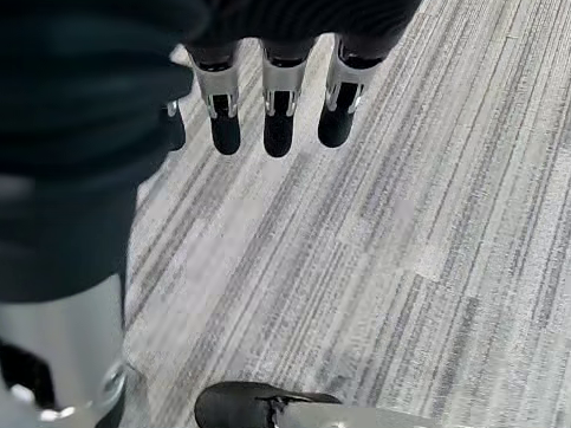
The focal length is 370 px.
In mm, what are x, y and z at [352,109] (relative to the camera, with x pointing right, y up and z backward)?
(27, 43, -162)

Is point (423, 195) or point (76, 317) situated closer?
point (76, 317)

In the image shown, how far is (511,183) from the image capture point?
0.599 meters

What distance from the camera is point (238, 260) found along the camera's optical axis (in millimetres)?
547

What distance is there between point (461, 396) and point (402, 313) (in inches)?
4.68

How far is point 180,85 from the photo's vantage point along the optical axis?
0.064 metres

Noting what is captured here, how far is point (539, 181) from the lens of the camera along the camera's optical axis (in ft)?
1.969

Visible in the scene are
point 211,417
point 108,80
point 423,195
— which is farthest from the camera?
point 423,195

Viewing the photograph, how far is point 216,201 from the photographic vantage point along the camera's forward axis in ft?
1.925

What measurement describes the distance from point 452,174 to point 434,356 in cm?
27.2

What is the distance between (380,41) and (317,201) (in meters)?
0.486

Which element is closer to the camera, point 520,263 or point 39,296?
point 39,296

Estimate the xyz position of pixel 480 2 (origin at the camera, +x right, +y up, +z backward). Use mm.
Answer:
(341, 372, -727)

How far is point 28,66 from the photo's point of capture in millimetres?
43

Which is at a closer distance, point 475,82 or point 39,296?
point 39,296

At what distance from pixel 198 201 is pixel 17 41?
0.557 meters

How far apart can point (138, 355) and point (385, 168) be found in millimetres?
462

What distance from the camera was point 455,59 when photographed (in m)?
0.685

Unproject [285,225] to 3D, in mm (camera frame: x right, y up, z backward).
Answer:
(-1, -17, -568)

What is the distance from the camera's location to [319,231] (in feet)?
1.850

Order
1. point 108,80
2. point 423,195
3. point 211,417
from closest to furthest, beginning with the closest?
point 108,80, point 211,417, point 423,195

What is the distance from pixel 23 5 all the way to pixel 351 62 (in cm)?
9.8

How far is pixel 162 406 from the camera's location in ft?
1.539
